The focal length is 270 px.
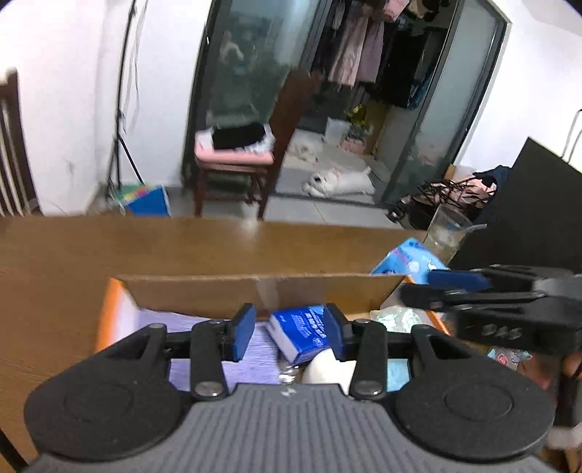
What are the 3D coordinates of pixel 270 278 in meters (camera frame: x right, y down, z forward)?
(-0.019, 0.033, 0.255)

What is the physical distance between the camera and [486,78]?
159.6 cm

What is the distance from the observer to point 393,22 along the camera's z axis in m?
2.088

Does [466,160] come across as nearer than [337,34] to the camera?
Yes

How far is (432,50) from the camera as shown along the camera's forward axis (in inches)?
86.69

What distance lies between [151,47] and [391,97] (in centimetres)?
265.8

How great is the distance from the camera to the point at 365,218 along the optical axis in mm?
2146

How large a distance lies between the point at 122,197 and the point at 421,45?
3316 millimetres

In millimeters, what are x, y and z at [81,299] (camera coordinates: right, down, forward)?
(-240, 65, 239)

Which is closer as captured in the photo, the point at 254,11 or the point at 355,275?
the point at 355,275

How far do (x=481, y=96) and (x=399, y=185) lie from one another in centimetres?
121.1

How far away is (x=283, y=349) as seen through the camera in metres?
0.251

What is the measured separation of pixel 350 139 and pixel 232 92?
2.230 m

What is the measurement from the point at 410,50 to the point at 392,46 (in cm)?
24.1

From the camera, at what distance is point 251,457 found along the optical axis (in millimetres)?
40

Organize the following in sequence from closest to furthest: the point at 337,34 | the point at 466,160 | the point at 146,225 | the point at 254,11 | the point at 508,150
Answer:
1. the point at 146,225
2. the point at 254,11
3. the point at 508,150
4. the point at 466,160
5. the point at 337,34

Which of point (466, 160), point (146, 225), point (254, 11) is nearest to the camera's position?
point (146, 225)

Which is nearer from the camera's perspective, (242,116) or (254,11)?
(254,11)

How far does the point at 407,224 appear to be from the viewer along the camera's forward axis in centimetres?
215.5

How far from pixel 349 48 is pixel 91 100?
7.875 feet

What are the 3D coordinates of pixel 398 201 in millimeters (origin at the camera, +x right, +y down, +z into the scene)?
(995, -385, 2339)

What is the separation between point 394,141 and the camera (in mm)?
2961

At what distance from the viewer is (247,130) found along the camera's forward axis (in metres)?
1.359
